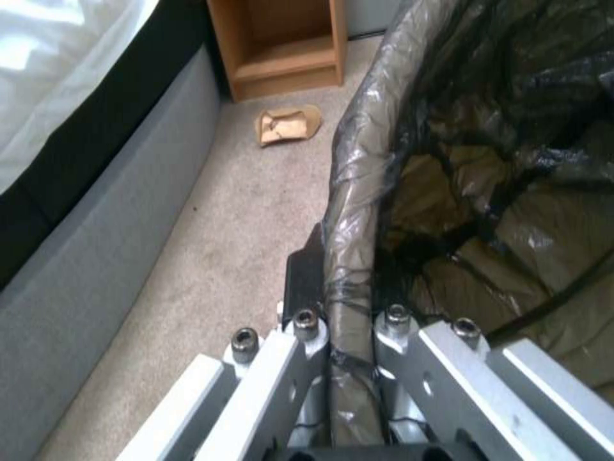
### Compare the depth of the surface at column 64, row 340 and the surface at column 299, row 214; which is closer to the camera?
The surface at column 64, row 340 is nearer.

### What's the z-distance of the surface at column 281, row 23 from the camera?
Somewhere near 1340 mm.

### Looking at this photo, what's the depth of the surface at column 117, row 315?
It's about 651 mm away.

